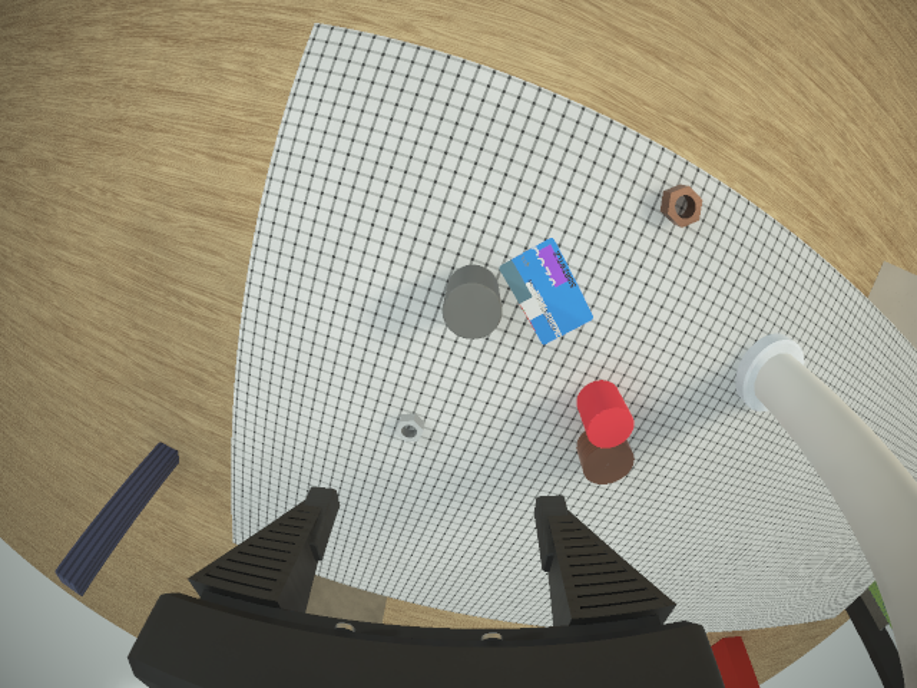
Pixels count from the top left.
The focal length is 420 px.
Operator question: how far should I jog the arm left/right and up/down to center on the cylinder at (472, 303)?
Right by 1.3 cm and up by 0.5 cm
Tell me the sideways distance I'd have to cover to line up with the card at (546, 291).
Right by 7.8 cm
Give me the side offset to the nut at (691, 205), measured from the fingertips.
Right by 20.3 cm
From the tips of the fingers, how far forward along the approach axis is the nut at (691, 205)?
24.0 cm
Would moving the gripper 34 cm in its pointing direction leave it still before the card at (546, 291)?
No
What lateral offset separates the nut at (410, 422) from the gripper's fingertips?
Left by 4.6 cm
